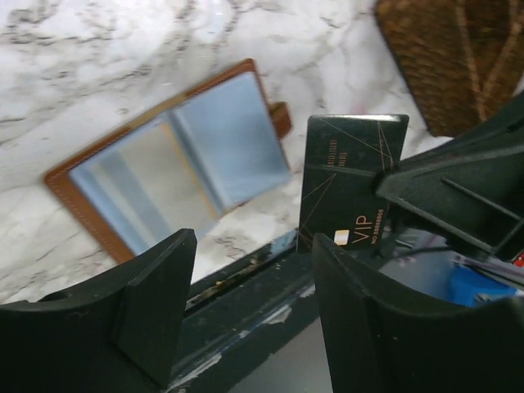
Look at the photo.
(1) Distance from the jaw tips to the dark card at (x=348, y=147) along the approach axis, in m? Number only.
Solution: 0.048
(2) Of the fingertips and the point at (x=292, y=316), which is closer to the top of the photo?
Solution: The fingertips.
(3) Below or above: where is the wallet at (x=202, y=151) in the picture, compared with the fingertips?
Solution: Above.
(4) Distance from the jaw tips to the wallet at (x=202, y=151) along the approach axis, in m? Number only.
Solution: 0.093
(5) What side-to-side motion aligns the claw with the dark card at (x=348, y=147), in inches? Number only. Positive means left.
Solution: -2.0
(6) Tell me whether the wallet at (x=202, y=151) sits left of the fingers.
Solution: Yes.
